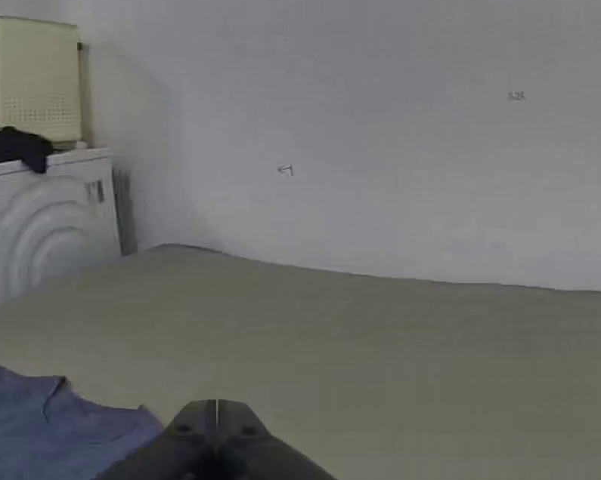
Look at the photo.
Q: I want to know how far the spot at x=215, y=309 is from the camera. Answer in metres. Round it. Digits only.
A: 0.89
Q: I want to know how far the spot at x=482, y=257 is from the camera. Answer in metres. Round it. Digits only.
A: 1.08
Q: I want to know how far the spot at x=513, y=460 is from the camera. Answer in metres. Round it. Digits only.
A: 0.44
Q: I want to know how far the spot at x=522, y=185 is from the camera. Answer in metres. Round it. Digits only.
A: 1.00
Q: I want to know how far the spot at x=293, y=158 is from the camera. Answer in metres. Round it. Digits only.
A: 1.22
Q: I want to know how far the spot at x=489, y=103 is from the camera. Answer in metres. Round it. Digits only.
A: 0.99
